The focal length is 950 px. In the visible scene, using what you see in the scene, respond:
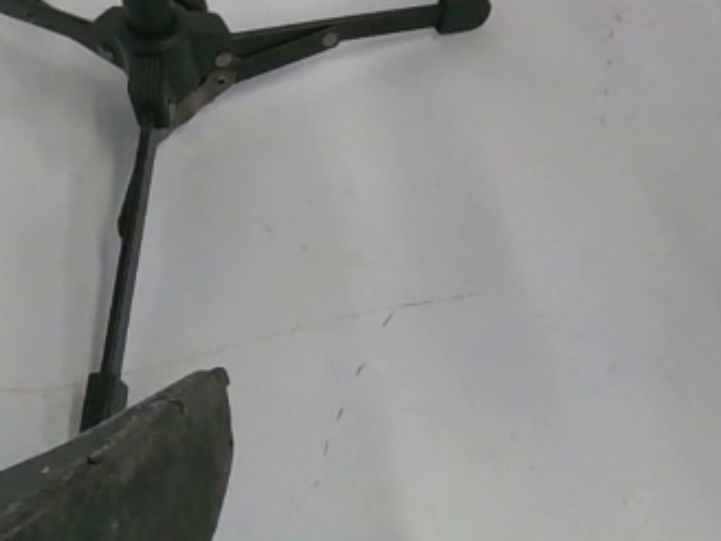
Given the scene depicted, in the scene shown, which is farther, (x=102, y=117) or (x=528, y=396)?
(x=102, y=117)

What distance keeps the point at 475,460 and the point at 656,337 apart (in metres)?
0.07

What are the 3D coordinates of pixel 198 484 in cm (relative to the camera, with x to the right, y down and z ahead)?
(-2.2, 3.0, 13.9)

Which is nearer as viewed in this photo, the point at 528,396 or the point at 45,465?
the point at 45,465

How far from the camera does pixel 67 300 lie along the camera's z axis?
0.30 meters

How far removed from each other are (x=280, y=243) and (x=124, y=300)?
5.3cm

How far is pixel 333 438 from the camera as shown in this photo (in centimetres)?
27.8

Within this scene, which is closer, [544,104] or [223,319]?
[223,319]

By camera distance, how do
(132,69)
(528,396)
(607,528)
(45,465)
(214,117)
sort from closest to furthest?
(45,465) → (607,528) → (528,396) → (132,69) → (214,117)

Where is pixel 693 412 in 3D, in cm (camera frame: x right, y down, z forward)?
(10.2, 4.4, 27.8)

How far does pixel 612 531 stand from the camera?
0.851 feet

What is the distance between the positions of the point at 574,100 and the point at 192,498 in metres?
0.26

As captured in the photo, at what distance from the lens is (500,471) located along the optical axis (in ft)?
0.89

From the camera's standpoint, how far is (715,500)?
263mm

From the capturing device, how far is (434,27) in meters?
0.37

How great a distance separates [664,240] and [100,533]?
24.7 cm

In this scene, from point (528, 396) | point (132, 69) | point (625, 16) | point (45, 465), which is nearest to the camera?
point (45, 465)

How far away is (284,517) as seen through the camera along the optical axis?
0.27 metres

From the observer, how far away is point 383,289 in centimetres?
30.5

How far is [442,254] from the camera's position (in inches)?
12.28

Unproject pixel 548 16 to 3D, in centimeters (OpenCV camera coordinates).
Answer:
(7.6, -10.2, 37.3)

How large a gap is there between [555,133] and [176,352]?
15.2 cm

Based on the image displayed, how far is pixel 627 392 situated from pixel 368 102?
0.467 feet
